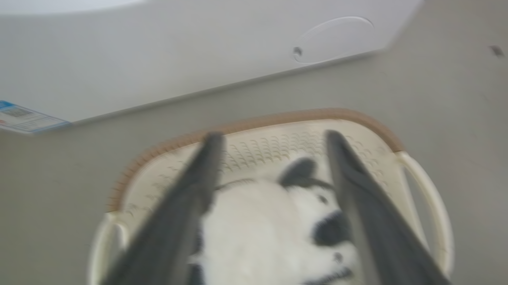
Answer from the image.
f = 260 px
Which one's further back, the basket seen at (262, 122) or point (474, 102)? point (474, 102)
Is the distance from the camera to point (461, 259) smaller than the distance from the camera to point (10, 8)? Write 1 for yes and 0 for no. 0
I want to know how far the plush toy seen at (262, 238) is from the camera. roughly 0.27 meters
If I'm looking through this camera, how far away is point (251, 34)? roughly 0.29 meters
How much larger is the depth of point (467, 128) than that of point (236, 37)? roughly 0.09 meters
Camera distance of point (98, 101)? roughly 0.39 meters
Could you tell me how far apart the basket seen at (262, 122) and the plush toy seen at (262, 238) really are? roughly 0.12 meters
